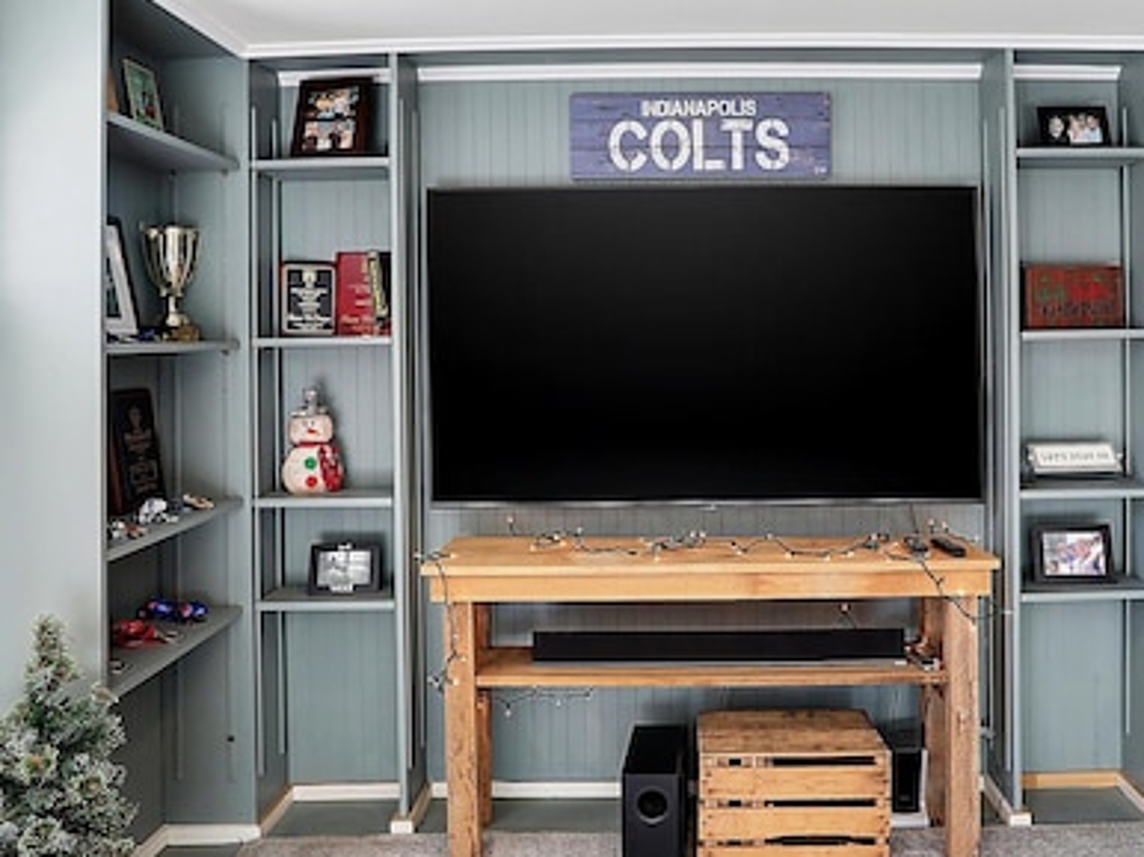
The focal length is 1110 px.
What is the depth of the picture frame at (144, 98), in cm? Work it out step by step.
Opposite edges: (135, 60), (147, 126)
True span ≈ 19.1 cm
Span in the image = √((147 - 135)² + (126 - 60)²) = 67 px
Distance from the camera = focal length · true span / span in the image = 1110 · 19.1 / 67 = 316.4 cm
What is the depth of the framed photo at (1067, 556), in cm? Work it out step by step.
Opposite edges: (1031, 552), (1113, 552)
True span ≈ 26.1 cm
Span in the image = 1113 - 1031 = 82 px
Distance from the camera = focal length · true span / span in the image = 1110 · 26.1 / 82 = 353.3 cm
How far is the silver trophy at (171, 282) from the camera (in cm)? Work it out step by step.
Opposite edges: (171, 222), (171, 340)
True span ≈ 34.0 cm
Span in the image = 340 - 222 = 118 px
Distance from the camera = focal length · true span / span in the image = 1110 · 34.0 / 118 = 319.8 cm
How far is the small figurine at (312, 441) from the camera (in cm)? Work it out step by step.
Opposite edges: (306, 388), (316, 495)
True span ≈ 33.9 cm
Span in the image = √((316 - 306)² + (495 - 388)²) = 107 px
Distance from the camera = focal length · true span / span in the image = 1110 · 33.9 / 107 = 351.7 cm
